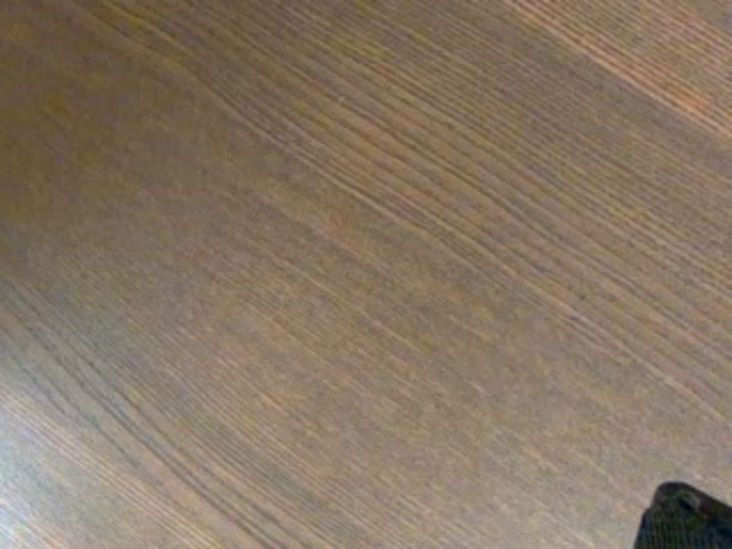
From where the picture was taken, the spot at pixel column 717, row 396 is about 33.8 cm away.
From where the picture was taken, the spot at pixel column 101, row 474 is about 36.1 cm away.
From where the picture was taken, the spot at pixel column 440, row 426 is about 34.7 cm away.
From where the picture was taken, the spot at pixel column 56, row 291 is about 36.3 cm away.
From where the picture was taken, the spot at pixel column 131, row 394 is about 36.0 cm away.
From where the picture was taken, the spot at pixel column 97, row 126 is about 36.1 cm away.
